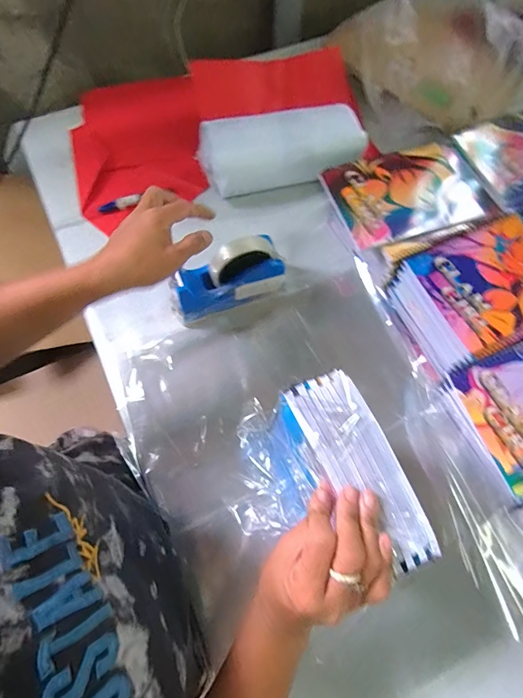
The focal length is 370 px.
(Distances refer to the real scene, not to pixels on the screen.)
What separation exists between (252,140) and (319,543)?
1.800 ft

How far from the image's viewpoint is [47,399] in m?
0.614

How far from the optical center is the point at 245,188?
597mm

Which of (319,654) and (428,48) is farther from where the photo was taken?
(428,48)

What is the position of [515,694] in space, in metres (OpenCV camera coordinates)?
(0.272, 0.369, 0.398)

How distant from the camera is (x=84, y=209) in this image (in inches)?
23.86

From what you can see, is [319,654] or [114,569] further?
[319,654]

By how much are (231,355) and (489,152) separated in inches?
19.58

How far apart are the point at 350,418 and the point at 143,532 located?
0.628 feet

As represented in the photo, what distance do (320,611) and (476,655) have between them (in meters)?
0.308

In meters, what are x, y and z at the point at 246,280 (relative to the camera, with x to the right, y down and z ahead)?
(-0.020, -0.093, 0.505)

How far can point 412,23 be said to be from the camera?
630 millimetres

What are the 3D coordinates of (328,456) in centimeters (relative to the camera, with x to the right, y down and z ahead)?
(5.2, 8.3, 28.9)

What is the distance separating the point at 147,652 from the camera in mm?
235

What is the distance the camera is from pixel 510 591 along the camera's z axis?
429 millimetres

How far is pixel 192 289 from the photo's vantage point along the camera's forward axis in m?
0.498

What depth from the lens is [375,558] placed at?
0.819ft

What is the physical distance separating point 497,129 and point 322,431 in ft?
1.948

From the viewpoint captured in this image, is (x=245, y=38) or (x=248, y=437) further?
(x=245, y=38)

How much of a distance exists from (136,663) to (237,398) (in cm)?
31.6

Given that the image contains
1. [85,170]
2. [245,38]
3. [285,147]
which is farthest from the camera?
[245,38]

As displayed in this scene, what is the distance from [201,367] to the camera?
0.524 m

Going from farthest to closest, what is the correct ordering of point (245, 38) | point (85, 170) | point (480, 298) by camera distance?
point (245, 38), point (85, 170), point (480, 298)
